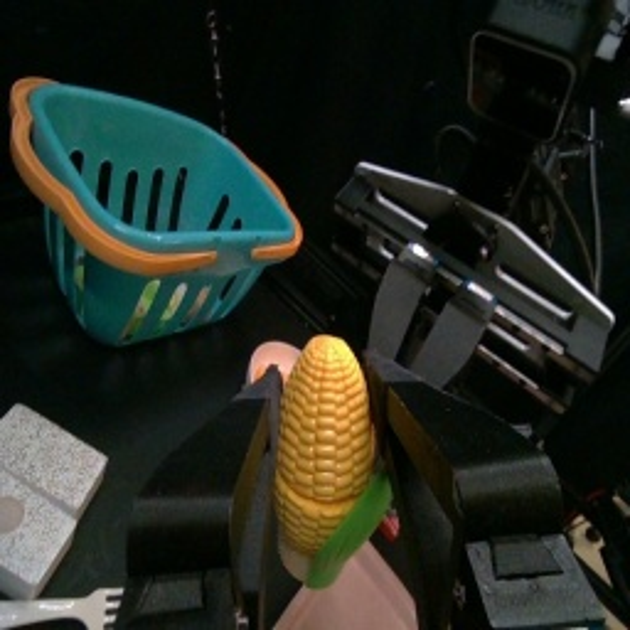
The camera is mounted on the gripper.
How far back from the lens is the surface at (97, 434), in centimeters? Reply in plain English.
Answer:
29.8 cm from the camera.
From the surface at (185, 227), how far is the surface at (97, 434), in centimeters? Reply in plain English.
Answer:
About 22.9 cm apart.
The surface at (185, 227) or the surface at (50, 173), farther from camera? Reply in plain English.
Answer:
The surface at (185, 227) is deeper.
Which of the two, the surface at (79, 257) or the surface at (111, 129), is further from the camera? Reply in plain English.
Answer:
I'd go with the surface at (111, 129).
